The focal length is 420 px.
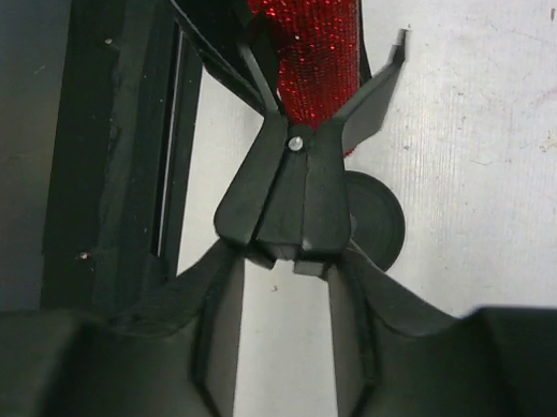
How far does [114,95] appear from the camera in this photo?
476mm

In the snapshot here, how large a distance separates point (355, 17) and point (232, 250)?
94mm

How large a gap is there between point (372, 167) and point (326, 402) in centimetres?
35.5

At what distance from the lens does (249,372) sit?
90 millimetres

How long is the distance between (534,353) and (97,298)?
494 mm

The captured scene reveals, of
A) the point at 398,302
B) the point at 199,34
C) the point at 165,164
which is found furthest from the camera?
the point at 165,164

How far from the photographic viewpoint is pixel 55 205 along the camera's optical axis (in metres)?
0.487

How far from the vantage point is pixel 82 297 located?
472 millimetres

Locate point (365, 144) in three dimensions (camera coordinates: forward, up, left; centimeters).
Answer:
(41.2, 6.4, -8.6)

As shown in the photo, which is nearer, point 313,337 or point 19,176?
point 313,337

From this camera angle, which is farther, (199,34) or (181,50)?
(181,50)

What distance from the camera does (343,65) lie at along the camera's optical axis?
0.164m

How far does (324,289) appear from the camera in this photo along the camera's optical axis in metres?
0.092

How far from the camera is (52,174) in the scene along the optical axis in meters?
0.490

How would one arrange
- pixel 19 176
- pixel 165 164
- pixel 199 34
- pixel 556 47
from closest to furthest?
pixel 199 34, pixel 556 47, pixel 165 164, pixel 19 176

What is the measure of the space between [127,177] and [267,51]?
0.363m

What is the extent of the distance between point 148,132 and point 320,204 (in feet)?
1.282

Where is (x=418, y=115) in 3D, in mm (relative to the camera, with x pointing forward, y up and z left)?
(402, 91, -136)

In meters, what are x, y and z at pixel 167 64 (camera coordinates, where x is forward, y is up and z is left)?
(0.465, 0.159, 0.122)

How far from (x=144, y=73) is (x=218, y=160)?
13.4cm

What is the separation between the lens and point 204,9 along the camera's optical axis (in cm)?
17.0

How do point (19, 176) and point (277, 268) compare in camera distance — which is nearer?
point (277, 268)

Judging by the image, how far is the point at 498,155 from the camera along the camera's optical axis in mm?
384
